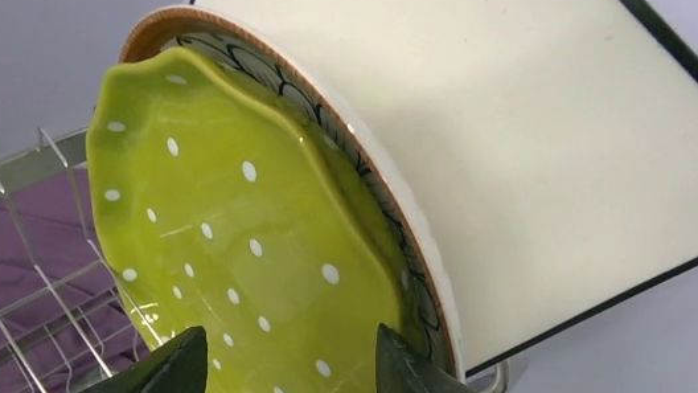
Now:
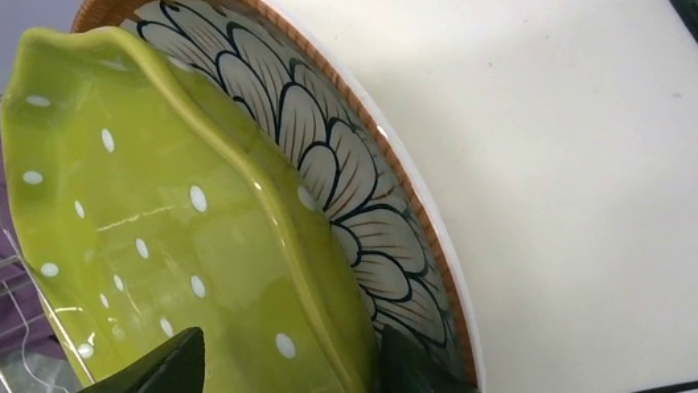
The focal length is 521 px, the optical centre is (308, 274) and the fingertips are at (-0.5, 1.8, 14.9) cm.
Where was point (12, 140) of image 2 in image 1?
[96, 163]
